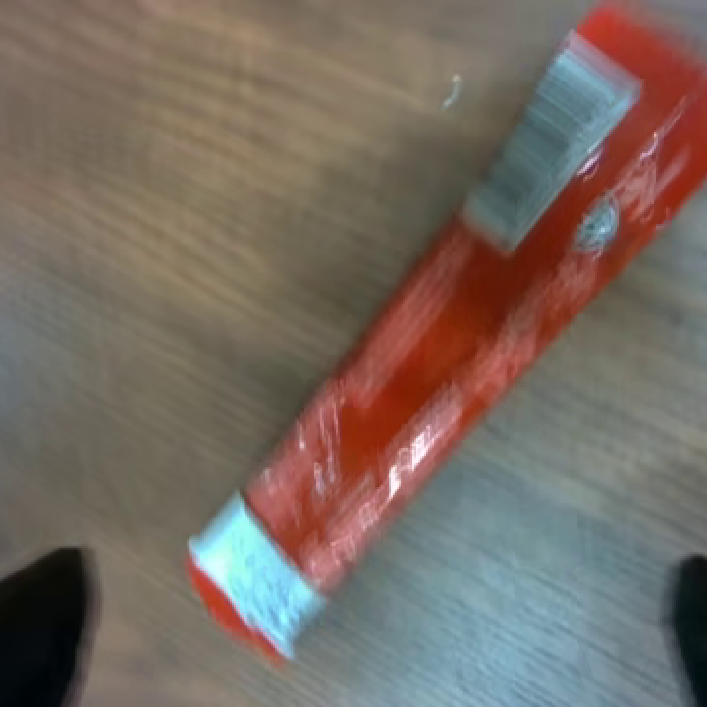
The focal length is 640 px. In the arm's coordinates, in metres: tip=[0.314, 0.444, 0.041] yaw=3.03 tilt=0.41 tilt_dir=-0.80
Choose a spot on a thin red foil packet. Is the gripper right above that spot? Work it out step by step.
Thin red foil packet: at (635, 118)
Spot straight below the gripper: (448, 482)
Offset right in the picture ≈ 0.031 m
Offset up in the picture ≈ 0.070 m
Picture right, in the arm's axes = (cos(yaw), sin(yaw)) = (cos(3.03), sin(3.03)) = (-0.994, 0.111)
Picture up, in the arm's axes = (-sin(yaw), cos(yaw)) = (-0.111, -0.994)
Move = offset right × picture right + offset up × picture up = 0.031 × (-0.994, 0.111) + 0.070 × (-0.111, -0.994) = (-0.039, -0.066) m
Goal = tip + move = (0.314, 0.444) + (-0.039, -0.066) = (0.275, 0.378) m
Distance to move = √((-0.039)² + (-0.066)²) = 0.077 m
Lined up (within 0.02 m)? 0.077 ≥ 0.02, so no
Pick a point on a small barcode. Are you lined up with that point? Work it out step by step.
Small barcode: at (582, 101)
Spot straight below the gripper: (448, 482)
Offset right in the picture ≈ 0.023 m
Offset up in the picture ≈ 0.074 m
Picture right, in the arm's axes = (cos(yaw), sin(yaw)) = (cos(3.03), sin(3.03)) = (-0.994, 0.111)
Picture up, in the arm's axes = (-sin(yaw), cos(yaw)) = (-0.111, -0.994)
Move = offset right × picture right + offset up × picture up = 0.023 × (-0.994, 0.111) + 0.074 × (-0.111, -0.994) = (-0.031, -0.071) m
Goal = tip + move = (0.314, 0.444) + (-0.031, -0.071) = (0.283, 0.373) m
Distance to move = √((-0.031)² + (-0.071)²) = 0.077 m
Lined up (within 0.02 m)? 0.077 ≥ 0.02, so no
